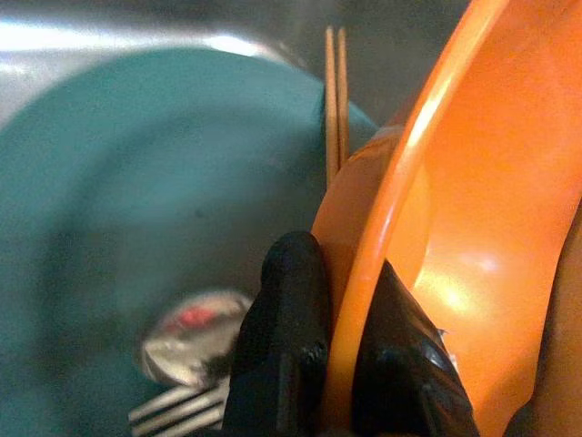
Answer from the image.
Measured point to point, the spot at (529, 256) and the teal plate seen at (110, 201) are 7.6 inches apart.
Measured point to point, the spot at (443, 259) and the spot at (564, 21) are 4.1 inches apart.
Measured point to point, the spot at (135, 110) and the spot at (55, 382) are 3.7 inches apart.
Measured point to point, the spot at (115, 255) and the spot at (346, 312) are 4.2 inches apart.
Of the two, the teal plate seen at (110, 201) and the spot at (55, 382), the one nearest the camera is the spot at (55, 382).
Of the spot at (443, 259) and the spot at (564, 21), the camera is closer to the spot at (564, 21).
